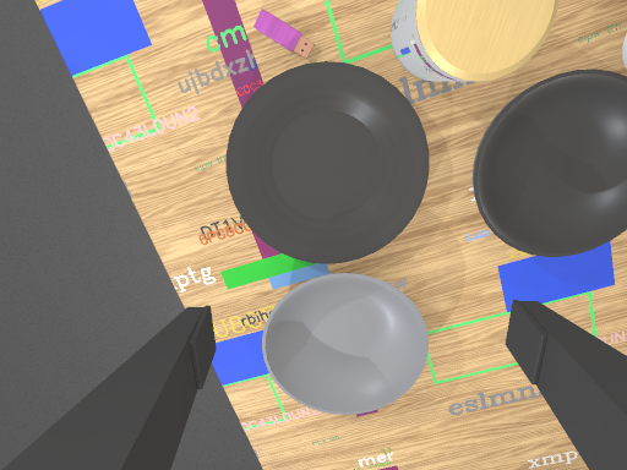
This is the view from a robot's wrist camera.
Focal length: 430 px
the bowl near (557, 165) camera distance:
0.35m
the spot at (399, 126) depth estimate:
0.34m
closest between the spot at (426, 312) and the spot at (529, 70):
The spot at (529, 70)
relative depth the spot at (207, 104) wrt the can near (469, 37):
0.12m
